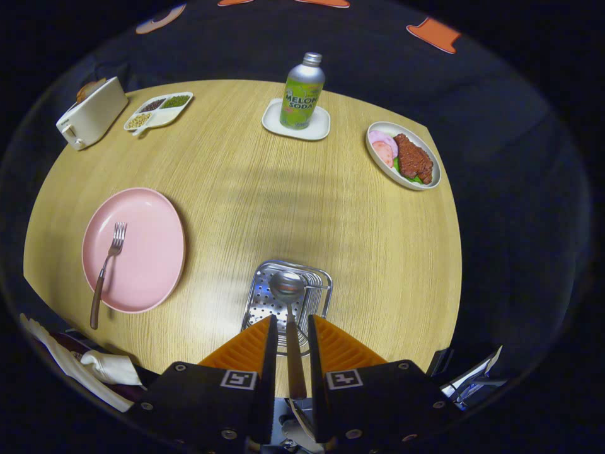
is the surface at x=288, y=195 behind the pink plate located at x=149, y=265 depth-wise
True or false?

true

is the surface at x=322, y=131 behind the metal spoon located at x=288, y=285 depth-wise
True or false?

true

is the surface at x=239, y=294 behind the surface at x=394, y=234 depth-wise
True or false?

false

